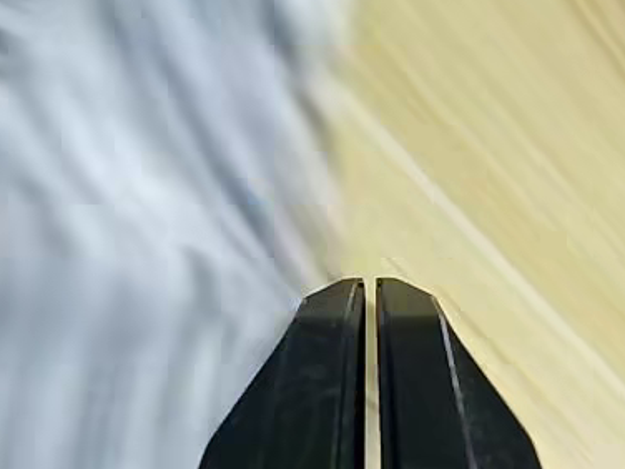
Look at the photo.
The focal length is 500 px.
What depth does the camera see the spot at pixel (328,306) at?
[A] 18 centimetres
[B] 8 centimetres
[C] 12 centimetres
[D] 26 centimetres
[B] 8 centimetres

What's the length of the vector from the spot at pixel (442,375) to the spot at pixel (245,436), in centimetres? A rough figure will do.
3 centimetres.

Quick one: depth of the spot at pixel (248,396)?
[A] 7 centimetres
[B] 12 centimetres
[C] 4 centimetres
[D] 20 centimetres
[A] 7 centimetres

